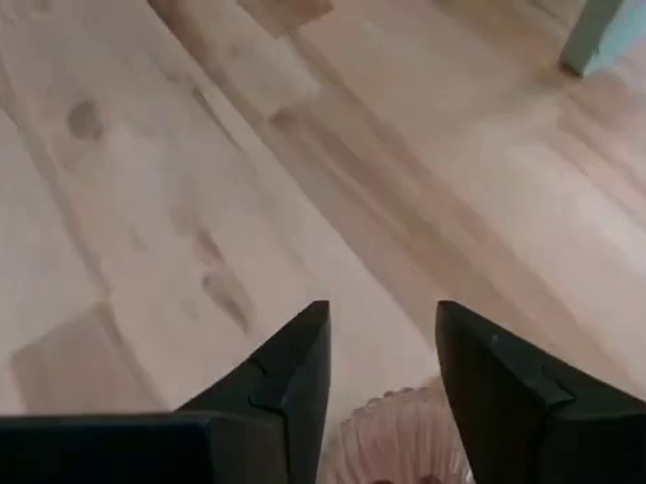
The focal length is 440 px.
(1) I'm trying to figure out if point x=599, y=289 or point x=97, y=93 is closer to the camera. Which?
Solution: point x=599, y=289
(2) Point x=466, y=256 and point x=37, y=26: which of them is farther from the lens?
Solution: point x=37, y=26
(3) What's the straight distance from point x=97, y=93 over to point x=466, y=256?
Solution: approximately 0.215 m
